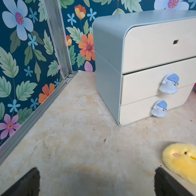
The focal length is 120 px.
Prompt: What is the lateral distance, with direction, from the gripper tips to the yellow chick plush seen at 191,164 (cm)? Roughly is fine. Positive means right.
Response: +12

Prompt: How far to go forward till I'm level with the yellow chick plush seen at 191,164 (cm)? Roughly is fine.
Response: 4

